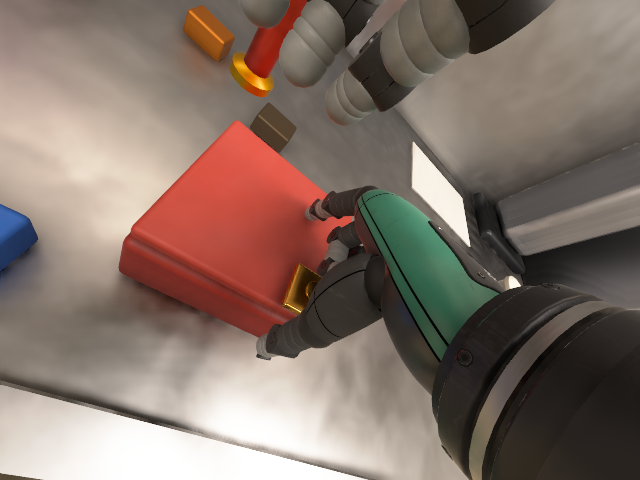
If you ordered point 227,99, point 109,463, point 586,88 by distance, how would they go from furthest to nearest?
point 586,88 > point 227,99 > point 109,463

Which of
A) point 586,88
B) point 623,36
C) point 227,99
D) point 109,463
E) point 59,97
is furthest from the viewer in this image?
point 586,88

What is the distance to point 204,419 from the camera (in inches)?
7.33

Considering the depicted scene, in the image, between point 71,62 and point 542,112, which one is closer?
point 71,62

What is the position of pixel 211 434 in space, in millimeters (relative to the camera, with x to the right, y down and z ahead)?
(-81, 146, 185)

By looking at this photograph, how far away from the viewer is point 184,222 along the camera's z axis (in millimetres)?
155

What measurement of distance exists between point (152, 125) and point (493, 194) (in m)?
1.010

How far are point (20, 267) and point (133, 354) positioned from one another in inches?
3.45

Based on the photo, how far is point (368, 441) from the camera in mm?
267

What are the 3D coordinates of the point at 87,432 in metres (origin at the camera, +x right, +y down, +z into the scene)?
(-0.128, 0.106, 0.136)

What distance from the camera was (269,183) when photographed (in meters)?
0.211

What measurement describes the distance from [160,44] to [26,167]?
0.210m

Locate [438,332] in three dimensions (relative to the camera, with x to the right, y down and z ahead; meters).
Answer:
(0.034, 0.026, 0.070)

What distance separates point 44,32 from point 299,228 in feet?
0.917

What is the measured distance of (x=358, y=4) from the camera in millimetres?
61

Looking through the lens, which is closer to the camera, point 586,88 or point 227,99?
point 227,99

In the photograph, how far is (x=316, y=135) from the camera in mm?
422

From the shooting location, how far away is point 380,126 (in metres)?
0.616

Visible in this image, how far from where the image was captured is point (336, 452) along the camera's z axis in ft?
0.789

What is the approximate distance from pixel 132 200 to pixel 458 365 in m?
0.252

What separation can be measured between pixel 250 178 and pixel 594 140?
97.5cm

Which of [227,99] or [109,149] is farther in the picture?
[227,99]

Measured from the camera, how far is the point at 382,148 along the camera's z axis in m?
0.574
